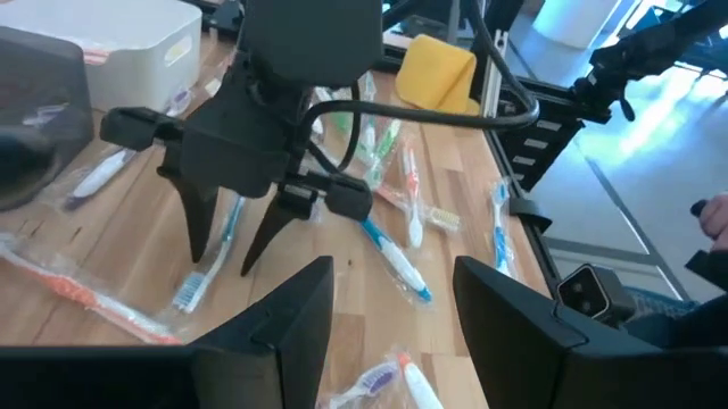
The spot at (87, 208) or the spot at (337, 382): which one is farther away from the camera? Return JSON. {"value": "spot at (87, 208)"}
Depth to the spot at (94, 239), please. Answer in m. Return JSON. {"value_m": 0.280}
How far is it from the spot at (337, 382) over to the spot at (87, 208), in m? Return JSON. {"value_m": 0.243}
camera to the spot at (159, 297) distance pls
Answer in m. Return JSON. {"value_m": 0.261}
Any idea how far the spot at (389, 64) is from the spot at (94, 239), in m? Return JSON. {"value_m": 0.476}
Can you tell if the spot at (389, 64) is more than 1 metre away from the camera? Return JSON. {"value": false}
